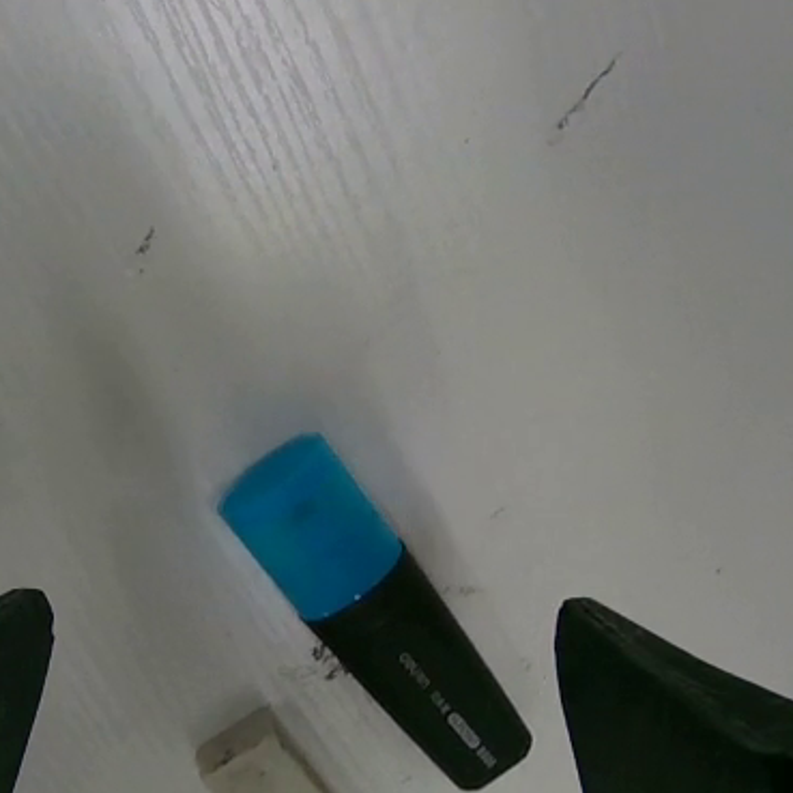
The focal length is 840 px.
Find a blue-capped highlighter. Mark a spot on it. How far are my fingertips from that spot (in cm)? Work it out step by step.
Where the fingertips would meet: pixel (297, 609), depth: about 14.9 cm
Blue-capped highlighter: pixel (297, 506), depth: about 16.4 cm
Forward = object depth - fingertip depth = 16.4 - 14.9 = 1.5 cm
Right of the fingertips: about 0.0 cm
Down from the fingertips: about -1.8 cm
Total distance = sqrt(forward^2 + right^2 + down^2) = sqrt(1.5^2 + 0.0^2 + (-1.8)^2) = 2.3 cm
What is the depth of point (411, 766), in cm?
22.0
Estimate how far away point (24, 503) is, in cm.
16.7
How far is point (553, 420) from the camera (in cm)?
18.9
